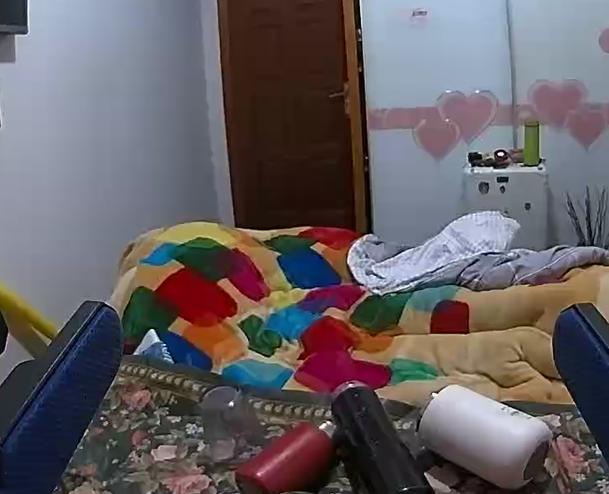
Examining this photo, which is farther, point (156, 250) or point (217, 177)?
point (217, 177)

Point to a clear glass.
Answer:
(230, 419)

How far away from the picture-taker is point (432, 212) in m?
2.39

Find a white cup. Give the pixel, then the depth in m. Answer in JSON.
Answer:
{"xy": [484, 433], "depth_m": 0.482}

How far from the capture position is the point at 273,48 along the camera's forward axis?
2.93 m

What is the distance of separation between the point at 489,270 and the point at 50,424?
3.435ft

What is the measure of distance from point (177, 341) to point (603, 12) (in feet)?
7.34

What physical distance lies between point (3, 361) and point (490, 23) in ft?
7.87

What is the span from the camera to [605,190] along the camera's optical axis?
2.11 meters

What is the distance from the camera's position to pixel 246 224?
3.31m

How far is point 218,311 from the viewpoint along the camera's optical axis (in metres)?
1.05

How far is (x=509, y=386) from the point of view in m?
0.79

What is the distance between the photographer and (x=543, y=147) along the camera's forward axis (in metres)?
2.15

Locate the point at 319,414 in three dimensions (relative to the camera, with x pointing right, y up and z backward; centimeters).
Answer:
(2.0, -25.8, -75.6)

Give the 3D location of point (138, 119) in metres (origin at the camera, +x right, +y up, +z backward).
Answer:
(-0.810, 0.593, -2.336)

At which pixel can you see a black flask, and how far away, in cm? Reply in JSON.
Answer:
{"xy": [381, 450], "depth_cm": 50.5}

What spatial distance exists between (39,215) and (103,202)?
41.9cm

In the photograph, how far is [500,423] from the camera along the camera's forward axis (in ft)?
1.57

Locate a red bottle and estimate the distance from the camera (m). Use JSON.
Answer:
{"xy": [284, 459], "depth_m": 0.513}

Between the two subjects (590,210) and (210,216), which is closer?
(590,210)

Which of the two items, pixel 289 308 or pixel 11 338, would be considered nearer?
pixel 289 308
